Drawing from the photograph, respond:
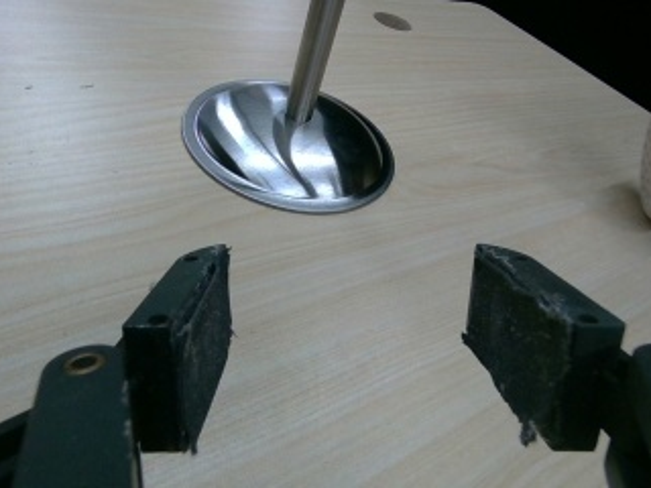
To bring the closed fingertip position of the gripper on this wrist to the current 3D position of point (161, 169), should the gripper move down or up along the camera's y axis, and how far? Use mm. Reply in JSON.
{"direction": "up", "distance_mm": 50}

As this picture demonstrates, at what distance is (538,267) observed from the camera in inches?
3.57

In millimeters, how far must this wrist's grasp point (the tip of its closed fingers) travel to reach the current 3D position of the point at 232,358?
93

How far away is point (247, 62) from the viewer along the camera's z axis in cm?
36.1

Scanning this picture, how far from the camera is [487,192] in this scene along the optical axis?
12.95 inches

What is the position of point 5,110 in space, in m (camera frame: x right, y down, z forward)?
(-0.182, -0.075, 0.244)

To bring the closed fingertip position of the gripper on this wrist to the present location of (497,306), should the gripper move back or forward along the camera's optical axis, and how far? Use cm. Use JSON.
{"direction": "back", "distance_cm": 2.2}

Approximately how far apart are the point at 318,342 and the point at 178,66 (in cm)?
24.3

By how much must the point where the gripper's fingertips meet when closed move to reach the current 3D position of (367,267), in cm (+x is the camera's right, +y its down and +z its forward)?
(1.6, 0.5, 12.8)

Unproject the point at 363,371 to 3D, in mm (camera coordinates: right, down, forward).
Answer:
(17, 57, 198)

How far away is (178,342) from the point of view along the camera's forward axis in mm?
69

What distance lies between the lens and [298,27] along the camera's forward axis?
438 millimetres

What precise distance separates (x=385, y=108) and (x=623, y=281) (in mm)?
218

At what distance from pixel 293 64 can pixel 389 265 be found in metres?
0.223

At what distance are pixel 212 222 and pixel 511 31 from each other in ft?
1.982

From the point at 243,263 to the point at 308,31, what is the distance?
13.4 centimetres

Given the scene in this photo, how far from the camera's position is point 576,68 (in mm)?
606

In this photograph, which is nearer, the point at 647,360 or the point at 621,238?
the point at 647,360

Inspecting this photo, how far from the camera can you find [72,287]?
0.602 ft

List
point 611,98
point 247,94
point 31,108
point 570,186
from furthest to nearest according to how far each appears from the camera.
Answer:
point 611,98 → point 570,186 → point 247,94 → point 31,108

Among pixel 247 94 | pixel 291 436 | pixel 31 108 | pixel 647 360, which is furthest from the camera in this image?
pixel 247 94

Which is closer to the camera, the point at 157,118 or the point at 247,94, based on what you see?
the point at 157,118

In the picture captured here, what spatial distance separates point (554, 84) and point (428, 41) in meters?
0.164

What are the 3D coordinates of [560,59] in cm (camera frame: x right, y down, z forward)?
(32.4, -25.5, 61.4)

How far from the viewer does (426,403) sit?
195mm

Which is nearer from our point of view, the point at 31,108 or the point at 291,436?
the point at 291,436

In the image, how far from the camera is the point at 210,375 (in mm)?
86
